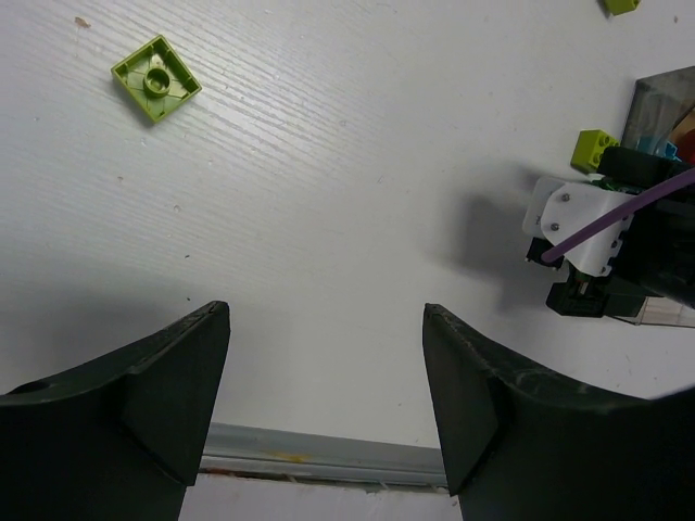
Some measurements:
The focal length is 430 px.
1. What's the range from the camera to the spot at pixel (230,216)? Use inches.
10.7
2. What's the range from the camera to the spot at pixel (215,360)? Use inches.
5.3
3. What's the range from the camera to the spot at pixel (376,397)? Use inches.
13.9
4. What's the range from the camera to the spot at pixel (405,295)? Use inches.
13.6
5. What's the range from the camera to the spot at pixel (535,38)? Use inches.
13.8
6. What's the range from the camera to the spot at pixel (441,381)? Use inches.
4.8
